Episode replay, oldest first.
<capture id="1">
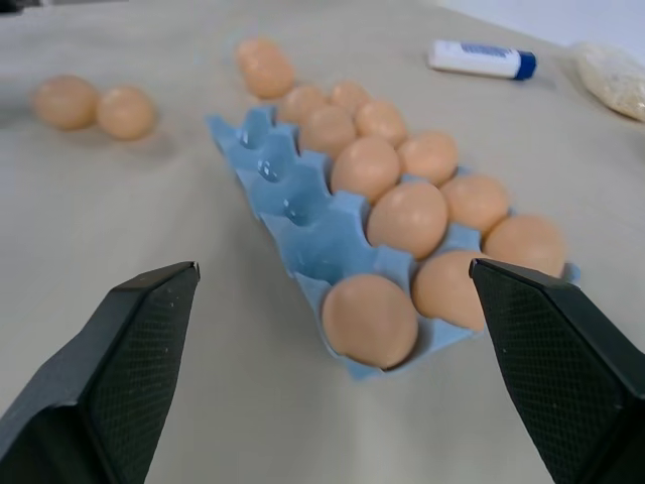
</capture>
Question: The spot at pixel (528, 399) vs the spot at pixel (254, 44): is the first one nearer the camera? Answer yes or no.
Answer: yes

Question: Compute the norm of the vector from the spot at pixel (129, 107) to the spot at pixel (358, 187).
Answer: 200 millimetres

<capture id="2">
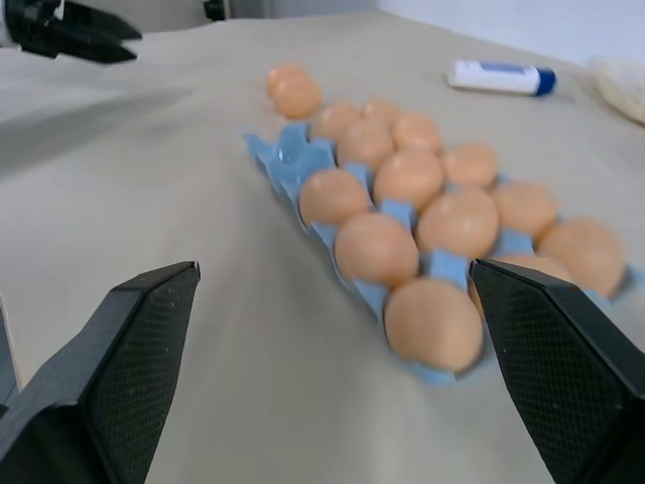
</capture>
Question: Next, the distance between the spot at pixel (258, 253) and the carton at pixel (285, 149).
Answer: 105 millimetres

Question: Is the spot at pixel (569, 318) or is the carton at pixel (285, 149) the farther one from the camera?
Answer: the carton at pixel (285, 149)

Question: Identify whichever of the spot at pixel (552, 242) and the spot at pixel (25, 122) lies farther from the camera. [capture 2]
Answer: the spot at pixel (25, 122)

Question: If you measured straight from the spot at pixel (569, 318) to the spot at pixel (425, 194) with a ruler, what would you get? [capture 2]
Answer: 186 millimetres

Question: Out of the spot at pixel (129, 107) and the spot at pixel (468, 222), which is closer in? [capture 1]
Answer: the spot at pixel (468, 222)

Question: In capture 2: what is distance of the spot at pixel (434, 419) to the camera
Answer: 175 millimetres

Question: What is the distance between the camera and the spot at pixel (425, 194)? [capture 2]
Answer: 246 millimetres

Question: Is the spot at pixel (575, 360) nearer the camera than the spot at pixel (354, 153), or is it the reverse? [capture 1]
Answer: the spot at pixel (575, 360)

